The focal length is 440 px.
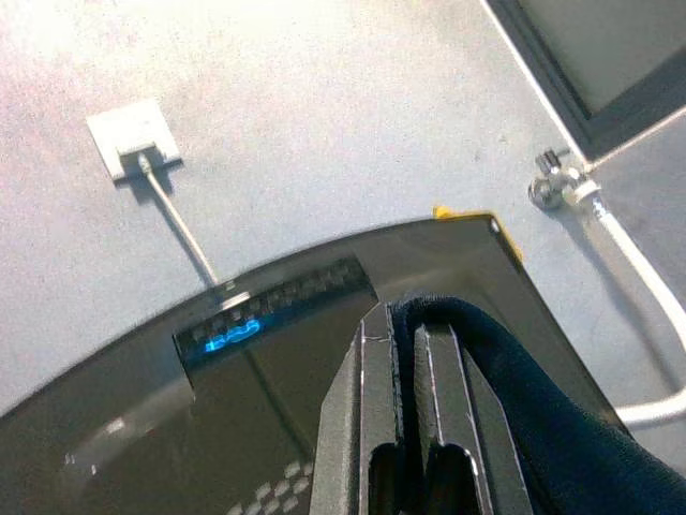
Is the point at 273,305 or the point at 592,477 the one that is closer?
the point at 592,477

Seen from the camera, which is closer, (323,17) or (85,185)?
(85,185)

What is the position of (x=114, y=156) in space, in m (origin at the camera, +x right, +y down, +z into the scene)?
(-0.259, -0.108, 0.485)

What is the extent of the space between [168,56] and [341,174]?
264 millimetres

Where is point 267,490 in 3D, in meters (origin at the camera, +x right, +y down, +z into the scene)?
(-0.052, 0.163, 0.291)

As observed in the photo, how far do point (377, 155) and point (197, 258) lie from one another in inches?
10.56

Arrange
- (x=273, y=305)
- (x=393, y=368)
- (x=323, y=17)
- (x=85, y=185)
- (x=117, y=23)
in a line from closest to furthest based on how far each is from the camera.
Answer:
(x=393, y=368) < (x=273, y=305) < (x=85, y=185) < (x=117, y=23) < (x=323, y=17)

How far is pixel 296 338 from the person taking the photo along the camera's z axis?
31.9 centimetres

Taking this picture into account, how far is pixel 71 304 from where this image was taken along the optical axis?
17.32 inches

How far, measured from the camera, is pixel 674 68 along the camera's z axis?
0.528m

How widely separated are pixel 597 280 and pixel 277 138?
48.0 cm

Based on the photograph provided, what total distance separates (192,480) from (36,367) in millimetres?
244

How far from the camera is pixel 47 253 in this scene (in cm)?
44.9

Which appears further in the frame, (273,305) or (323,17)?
(323,17)

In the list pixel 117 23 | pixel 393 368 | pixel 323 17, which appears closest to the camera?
pixel 393 368

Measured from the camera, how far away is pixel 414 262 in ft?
1.174

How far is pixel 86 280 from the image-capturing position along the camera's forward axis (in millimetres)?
449

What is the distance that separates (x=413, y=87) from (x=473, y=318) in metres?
0.596

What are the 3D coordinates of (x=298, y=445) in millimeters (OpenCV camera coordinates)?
(-32, 137, 303)

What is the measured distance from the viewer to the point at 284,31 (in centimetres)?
60.2

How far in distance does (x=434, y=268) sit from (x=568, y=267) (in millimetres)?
332

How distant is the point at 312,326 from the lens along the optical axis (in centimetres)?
32.4

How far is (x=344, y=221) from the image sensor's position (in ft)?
1.767
